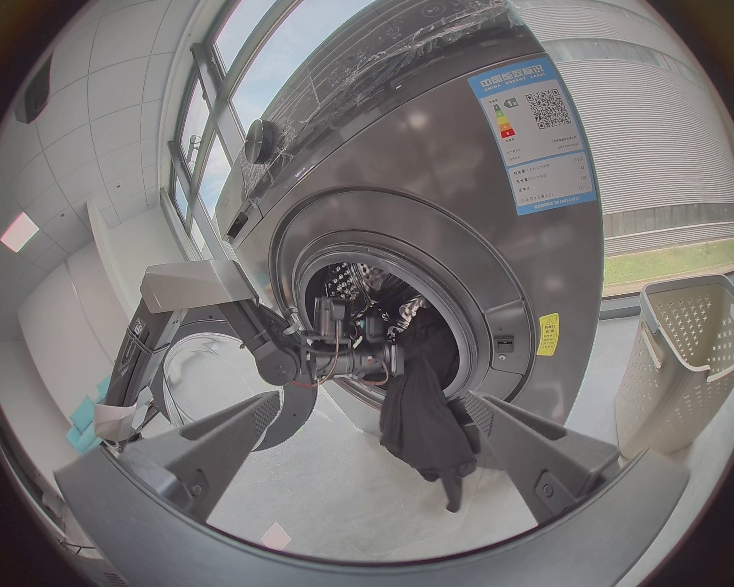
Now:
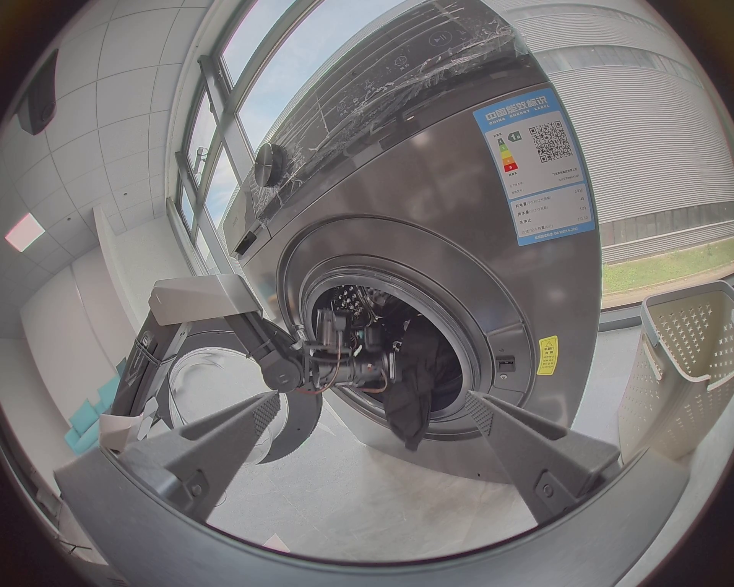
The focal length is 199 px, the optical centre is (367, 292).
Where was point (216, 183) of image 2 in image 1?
[210, 173]
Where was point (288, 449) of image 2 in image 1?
[284, 435]
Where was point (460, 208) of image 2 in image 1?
[455, 177]
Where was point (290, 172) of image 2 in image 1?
[281, 146]
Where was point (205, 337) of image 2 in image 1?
[198, 326]
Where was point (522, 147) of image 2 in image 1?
[518, 113]
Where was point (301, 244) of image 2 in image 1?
[293, 222]
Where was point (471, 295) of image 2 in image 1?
[468, 270]
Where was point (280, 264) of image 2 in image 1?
[273, 244]
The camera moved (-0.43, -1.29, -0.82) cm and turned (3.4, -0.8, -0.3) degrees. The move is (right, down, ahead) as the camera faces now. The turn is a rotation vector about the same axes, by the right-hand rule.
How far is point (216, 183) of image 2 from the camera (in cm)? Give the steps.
Same point in image 1: (210, 173)
Lens distortion: too large to triangulate
Depth by eye ≈ 158.9 cm
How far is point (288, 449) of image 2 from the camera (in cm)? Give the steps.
Same point in image 1: (284, 435)
Lens distortion: too large to triangulate
Depth by eye ≈ 42.2 cm
